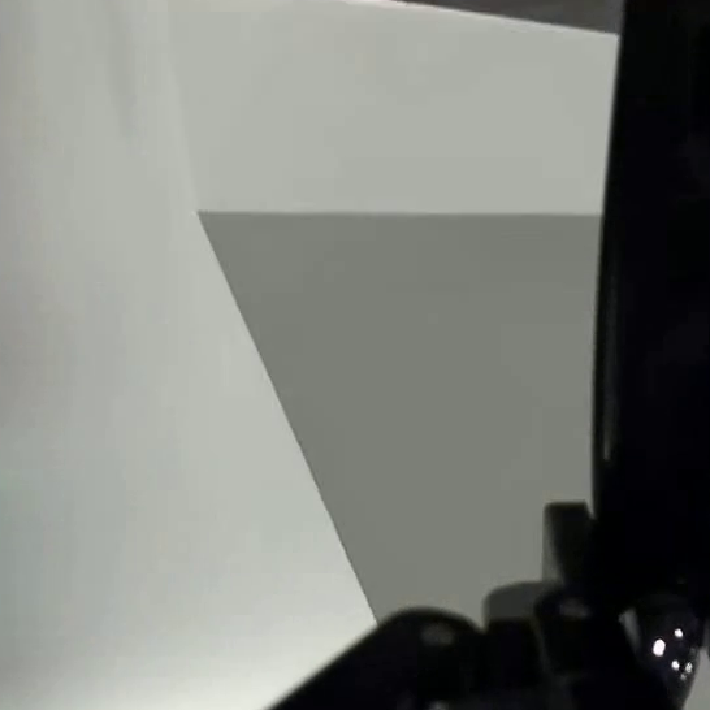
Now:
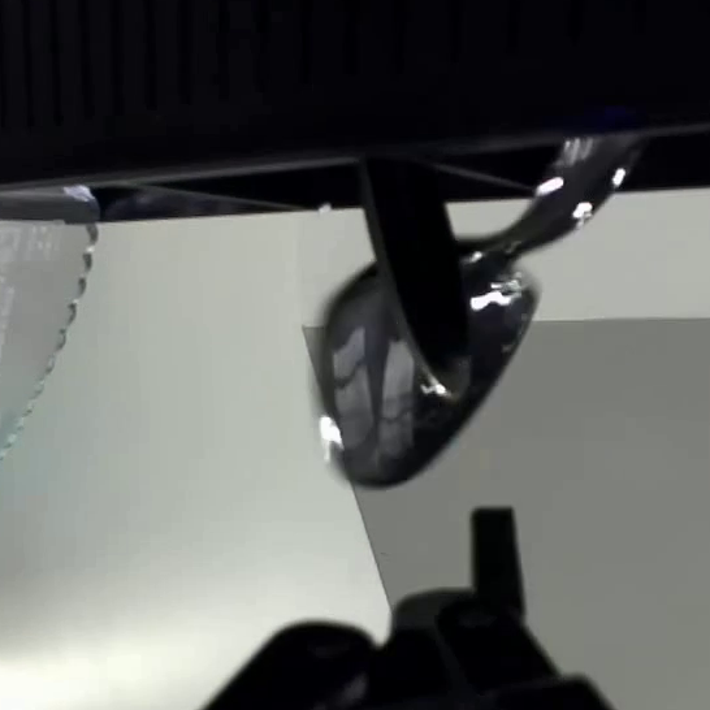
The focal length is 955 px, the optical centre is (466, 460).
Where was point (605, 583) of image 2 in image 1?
[527, 429]
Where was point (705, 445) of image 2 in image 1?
hidden
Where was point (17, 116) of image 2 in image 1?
out of view
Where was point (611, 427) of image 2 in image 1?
[525, 300]
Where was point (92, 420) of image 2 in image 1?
[38, 408]
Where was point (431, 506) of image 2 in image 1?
[338, 361]
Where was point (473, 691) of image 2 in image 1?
on the gripper
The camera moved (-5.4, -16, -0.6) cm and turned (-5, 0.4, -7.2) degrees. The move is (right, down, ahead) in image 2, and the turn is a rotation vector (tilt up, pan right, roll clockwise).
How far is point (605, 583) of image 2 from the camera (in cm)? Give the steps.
In image 1: (527, 429)
Lens distortion: small
Corrected for the turn = (527, 429) rotated by (5, -0.4, 7.2) degrees = (529, 353)
Parallax in y = 353 − 583 = -230 px
Pixels from centre = 353 − 460 = -107 px
Depth = (focal length × move down − pixels from centre × move ahead) ÷ parallax = (955 × (-16) − (-107) × (-0.6)) ÷ (-230) = (-15280 − 64.2) ÷ (-230) = -15344.2 ÷ (-230) = 66.7 cm
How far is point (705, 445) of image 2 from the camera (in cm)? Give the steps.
In image 1: hidden, so can't triangulate
Depth ≈ 80.0 cm
